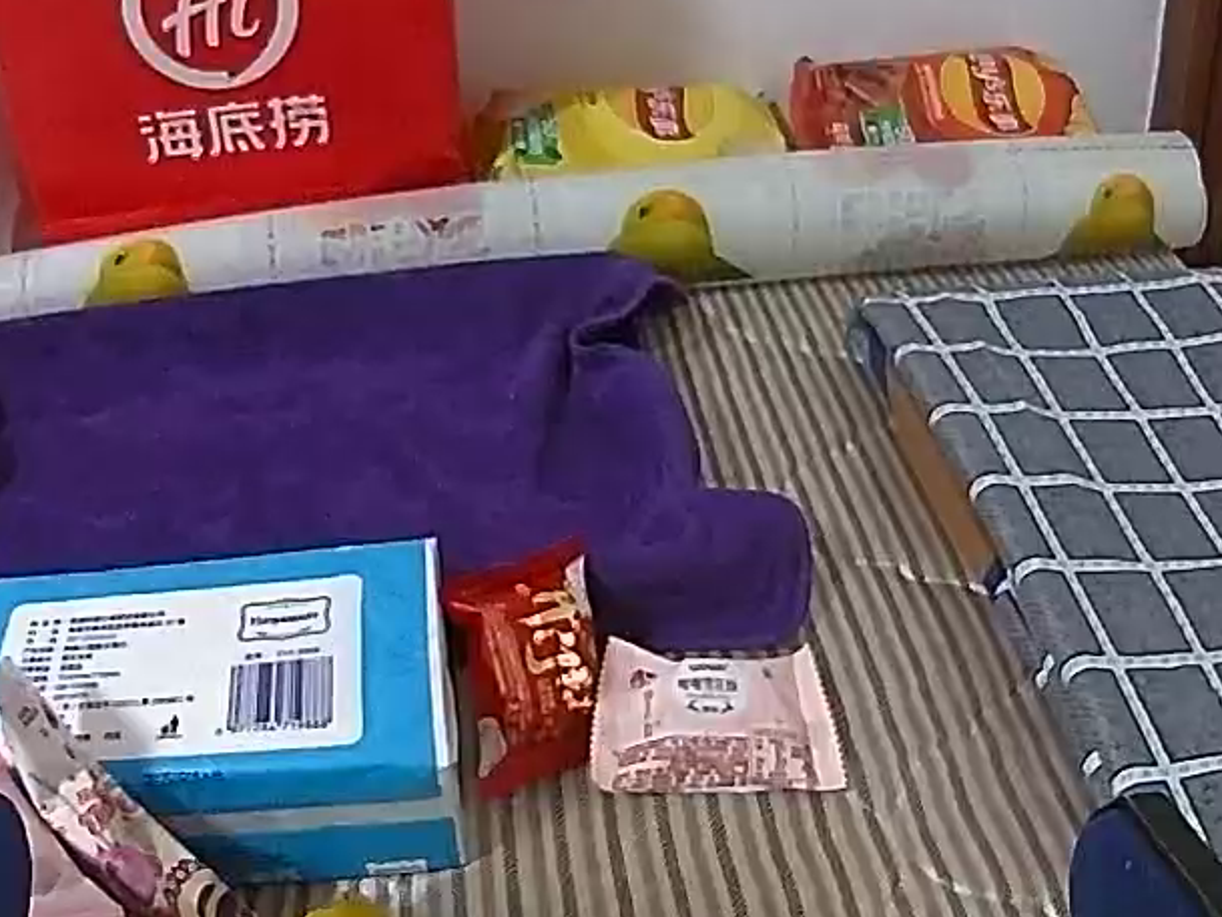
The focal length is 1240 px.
If the red packet at column 526, row 663 started tipping sideways toward the pale pink packet at column 711, row 723, which side of the red packet at column 526, row 663, left or right as the camera sees it, would need a brace?
Answer: Right
When pixel columns are numbered from the right, which object has the smaller column index, the pale pink packet at column 711, row 723 or the red packet at column 526, row 663?
Answer: The pale pink packet
